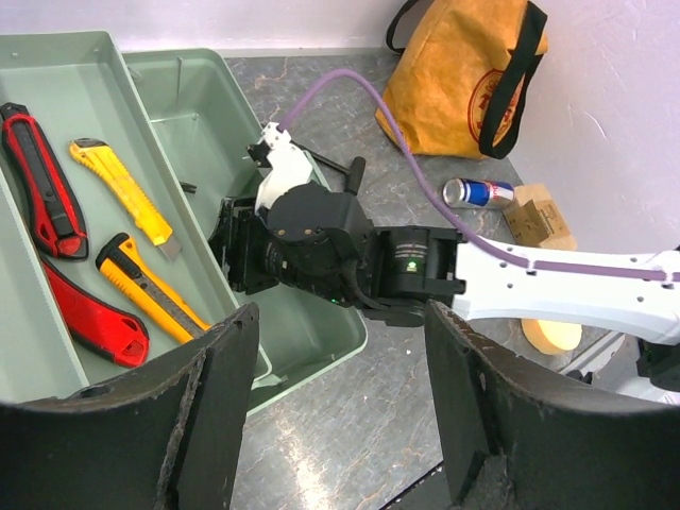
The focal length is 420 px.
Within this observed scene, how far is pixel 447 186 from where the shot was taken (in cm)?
75.6

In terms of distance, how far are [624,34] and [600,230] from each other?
1.157 ft

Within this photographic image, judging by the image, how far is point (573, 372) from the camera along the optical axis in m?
0.734

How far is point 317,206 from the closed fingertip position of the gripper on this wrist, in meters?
0.177

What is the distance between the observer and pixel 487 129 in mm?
704

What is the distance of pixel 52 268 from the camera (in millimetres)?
334

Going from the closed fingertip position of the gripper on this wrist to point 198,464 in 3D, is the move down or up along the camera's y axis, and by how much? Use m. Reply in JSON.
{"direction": "down", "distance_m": 0.025}

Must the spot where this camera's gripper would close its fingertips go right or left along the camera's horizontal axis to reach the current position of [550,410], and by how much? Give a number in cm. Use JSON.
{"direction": "right", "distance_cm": 3.0}

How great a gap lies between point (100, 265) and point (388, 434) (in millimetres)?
401

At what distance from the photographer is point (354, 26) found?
802 millimetres

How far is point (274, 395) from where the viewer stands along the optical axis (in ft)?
1.300

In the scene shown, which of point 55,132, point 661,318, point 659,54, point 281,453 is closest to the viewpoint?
point 661,318

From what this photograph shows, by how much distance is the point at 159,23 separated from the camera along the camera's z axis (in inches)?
23.96

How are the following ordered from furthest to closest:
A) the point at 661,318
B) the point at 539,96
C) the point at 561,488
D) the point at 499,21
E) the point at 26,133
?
the point at 539,96 > the point at 499,21 > the point at 26,133 > the point at 661,318 > the point at 561,488

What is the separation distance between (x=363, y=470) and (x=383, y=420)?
0.218 ft

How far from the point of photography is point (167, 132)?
0.576 metres

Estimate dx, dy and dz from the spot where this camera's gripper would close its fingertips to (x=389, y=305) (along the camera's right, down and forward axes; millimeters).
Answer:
(37, 21, 192)

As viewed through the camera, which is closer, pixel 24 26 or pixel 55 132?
pixel 55 132

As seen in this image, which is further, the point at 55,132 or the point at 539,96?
the point at 539,96

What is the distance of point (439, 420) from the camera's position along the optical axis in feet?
0.411

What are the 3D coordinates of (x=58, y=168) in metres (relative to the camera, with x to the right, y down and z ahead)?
(-0.254, -0.078, 0.364)

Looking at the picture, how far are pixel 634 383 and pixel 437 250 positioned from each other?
28.1cm

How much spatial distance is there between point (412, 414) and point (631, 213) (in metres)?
0.577

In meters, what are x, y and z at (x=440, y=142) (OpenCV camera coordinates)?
(0.167, -0.201, 0.739)

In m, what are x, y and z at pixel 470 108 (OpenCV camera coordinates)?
(0.208, -0.248, 0.699)

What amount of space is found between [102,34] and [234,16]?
308 mm

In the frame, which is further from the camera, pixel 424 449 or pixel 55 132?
pixel 424 449
